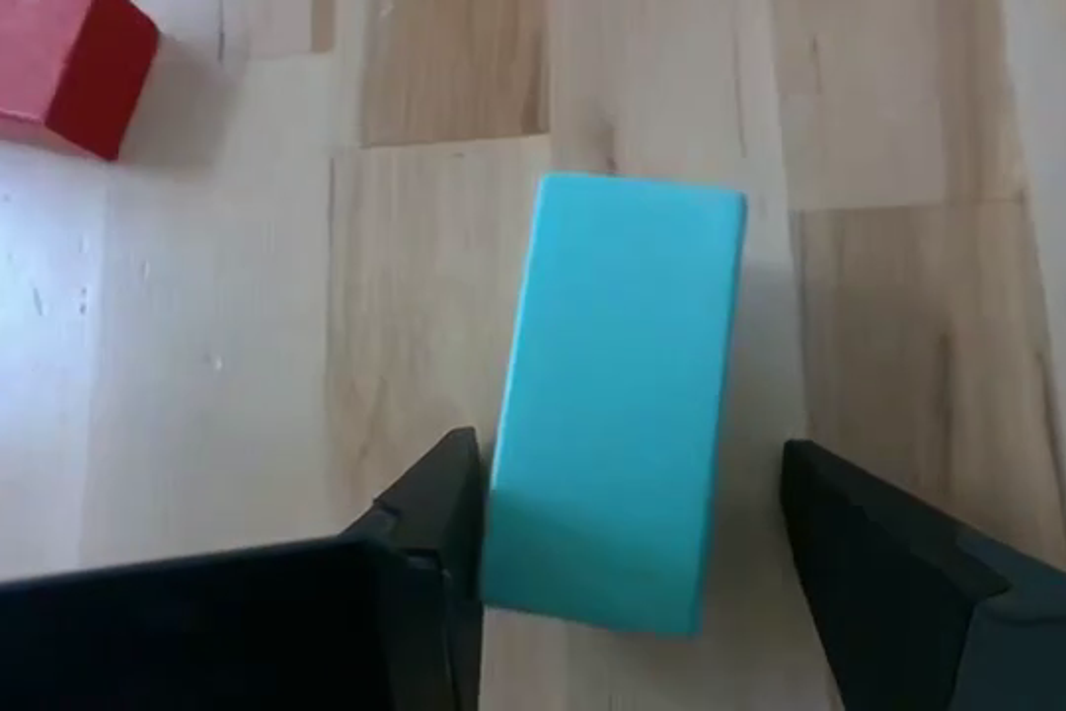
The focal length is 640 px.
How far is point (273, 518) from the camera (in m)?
0.112
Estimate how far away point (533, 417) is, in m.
0.084
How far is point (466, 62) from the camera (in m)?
0.123
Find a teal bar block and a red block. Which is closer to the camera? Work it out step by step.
Teal bar block: at (605, 463), depth: about 8.2 cm
Red block: at (74, 46), depth: about 11.5 cm
Comparison: 8.2 < 11.5
Closer to the camera: teal bar block
